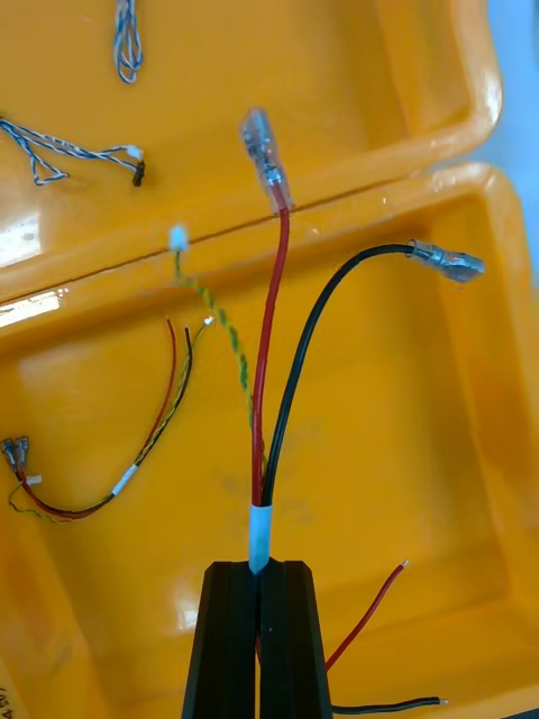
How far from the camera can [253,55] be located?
0.846 ft

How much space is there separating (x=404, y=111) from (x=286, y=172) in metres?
0.079

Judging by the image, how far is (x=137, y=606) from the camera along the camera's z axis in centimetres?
30.8

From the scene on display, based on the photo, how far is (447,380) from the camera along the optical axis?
29.1 centimetres

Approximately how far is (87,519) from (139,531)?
36 mm

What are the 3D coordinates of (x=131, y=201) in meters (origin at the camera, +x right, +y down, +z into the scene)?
(-0.078, -0.095, 0.268)

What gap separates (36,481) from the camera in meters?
0.290

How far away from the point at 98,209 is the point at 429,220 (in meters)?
0.197

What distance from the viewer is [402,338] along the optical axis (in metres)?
0.286

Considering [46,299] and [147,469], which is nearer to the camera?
[46,299]

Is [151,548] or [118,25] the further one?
[151,548]

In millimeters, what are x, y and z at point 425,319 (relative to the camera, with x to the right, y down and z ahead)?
(106, -25, 285)

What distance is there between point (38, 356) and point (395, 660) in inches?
12.25

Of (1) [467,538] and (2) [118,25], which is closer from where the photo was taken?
(2) [118,25]

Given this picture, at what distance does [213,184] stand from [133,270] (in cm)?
9.1

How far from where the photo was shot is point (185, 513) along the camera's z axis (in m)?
0.299

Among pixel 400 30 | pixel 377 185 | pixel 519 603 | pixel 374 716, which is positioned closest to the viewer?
pixel 377 185

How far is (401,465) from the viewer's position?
0.299 metres

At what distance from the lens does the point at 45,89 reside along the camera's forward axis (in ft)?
0.839

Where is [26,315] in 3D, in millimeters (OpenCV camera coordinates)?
(-113, -21, 214)

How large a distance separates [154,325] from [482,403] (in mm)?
213

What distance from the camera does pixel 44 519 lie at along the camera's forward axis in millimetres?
295

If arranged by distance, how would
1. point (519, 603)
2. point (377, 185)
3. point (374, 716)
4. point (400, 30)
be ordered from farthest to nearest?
point (519, 603) → point (374, 716) → point (400, 30) → point (377, 185)
